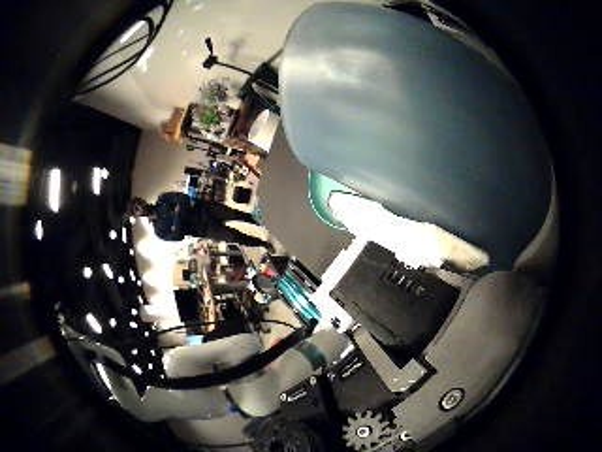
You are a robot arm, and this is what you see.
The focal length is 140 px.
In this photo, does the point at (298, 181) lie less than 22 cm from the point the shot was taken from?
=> no
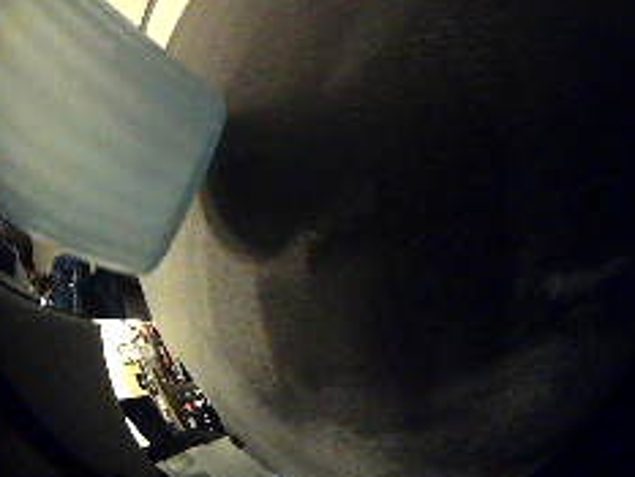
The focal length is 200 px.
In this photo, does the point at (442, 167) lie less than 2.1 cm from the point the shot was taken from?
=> no
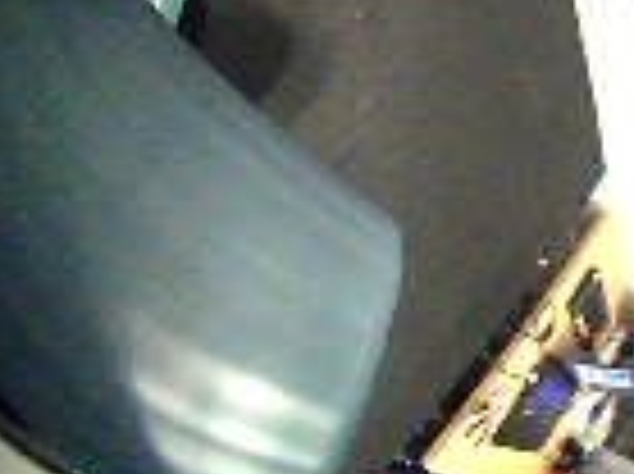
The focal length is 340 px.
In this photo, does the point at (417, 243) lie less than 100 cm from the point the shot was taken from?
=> yes
